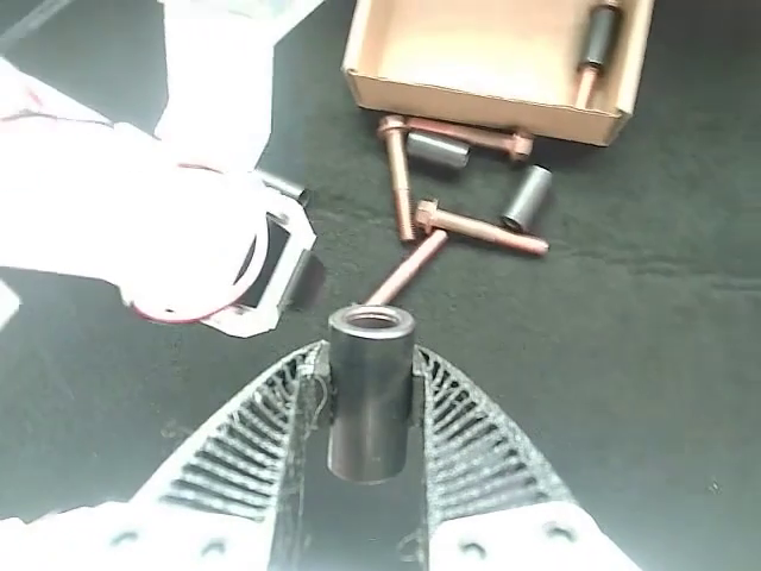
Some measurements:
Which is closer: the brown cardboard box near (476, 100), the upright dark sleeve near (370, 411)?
The upright dark sleeve is closer.
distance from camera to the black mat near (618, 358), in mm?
Around 287 mm.
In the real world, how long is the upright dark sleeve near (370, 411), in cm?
I make the upright dark sleeve near (370, 411) about 4 cm.
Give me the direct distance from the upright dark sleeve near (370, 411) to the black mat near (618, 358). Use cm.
About 21 cm, straight-line.
